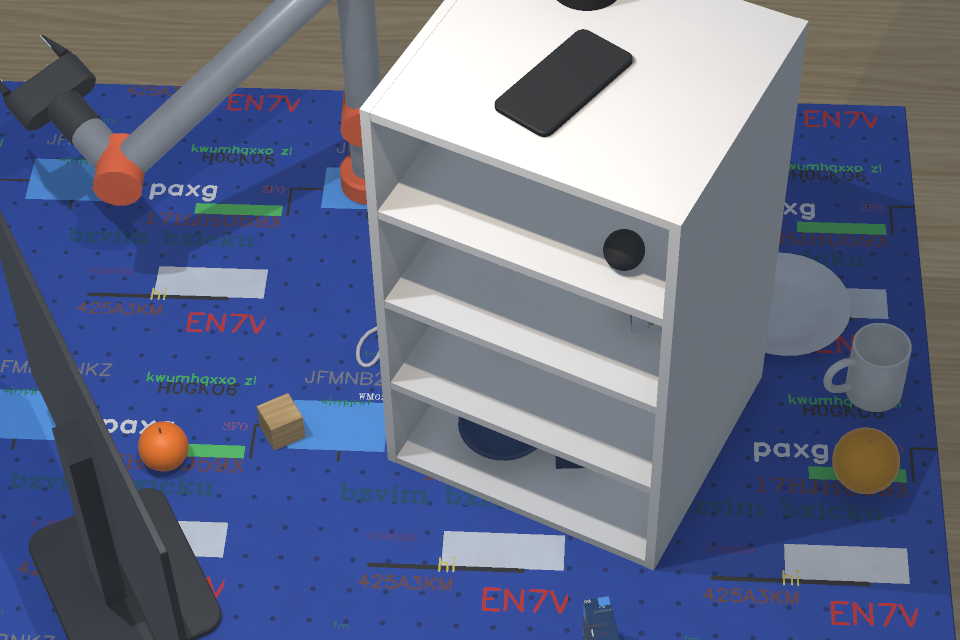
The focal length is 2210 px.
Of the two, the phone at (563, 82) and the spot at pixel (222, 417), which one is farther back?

the spot at pixel (222, 417)

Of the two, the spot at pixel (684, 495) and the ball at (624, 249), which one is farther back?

the spot at pixel (684, 495)

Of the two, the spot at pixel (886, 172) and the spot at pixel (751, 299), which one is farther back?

the spot at pixel (886, 172)

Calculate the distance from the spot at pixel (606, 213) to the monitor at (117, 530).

0.62 m

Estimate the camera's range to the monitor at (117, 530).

2.36 m

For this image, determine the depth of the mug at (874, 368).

2.63 m

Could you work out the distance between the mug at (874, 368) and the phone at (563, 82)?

0.64 m

